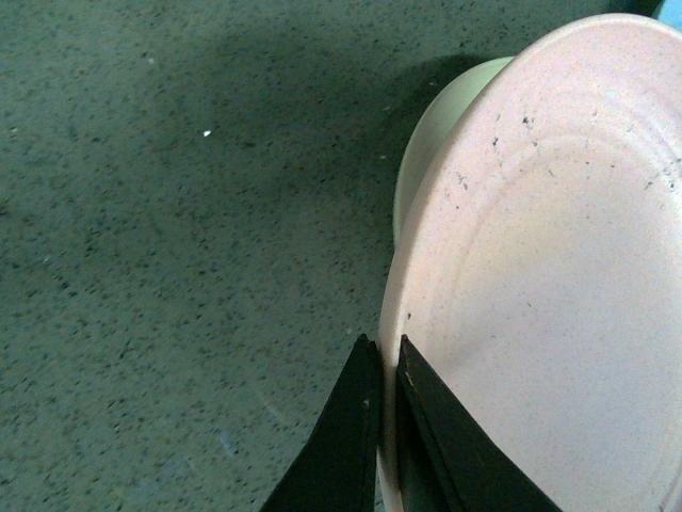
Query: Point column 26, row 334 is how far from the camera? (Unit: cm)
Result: 19.0 cm
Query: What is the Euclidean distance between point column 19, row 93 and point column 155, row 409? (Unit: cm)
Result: 16.4 cm
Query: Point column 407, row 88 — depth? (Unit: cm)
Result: 27.2 cm
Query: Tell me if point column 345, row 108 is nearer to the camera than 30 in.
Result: yes
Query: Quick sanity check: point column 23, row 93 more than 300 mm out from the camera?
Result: no
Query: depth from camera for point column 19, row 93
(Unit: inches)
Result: 7.9 in
